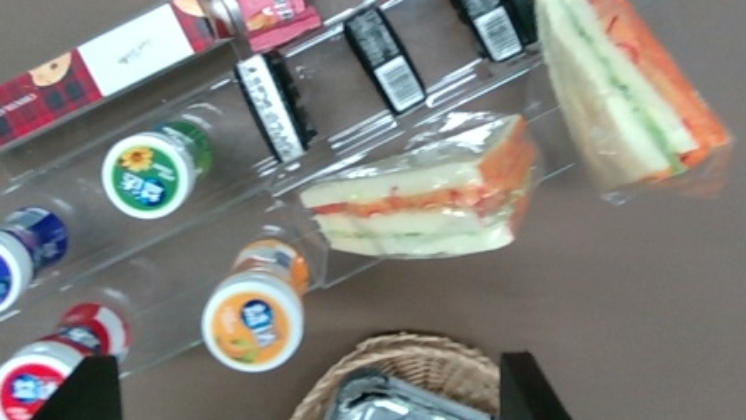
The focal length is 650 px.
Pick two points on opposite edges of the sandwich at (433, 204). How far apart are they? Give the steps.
Real size ~ 13.8 cm
Endpoints: (332, 246), (534, 163)
Size in the image = sqrt((534 - 332)**2 + (246 - 163)**2) = 218 px
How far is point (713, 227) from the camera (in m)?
0.592
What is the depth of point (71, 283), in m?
0.587
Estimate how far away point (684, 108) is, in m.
0.338
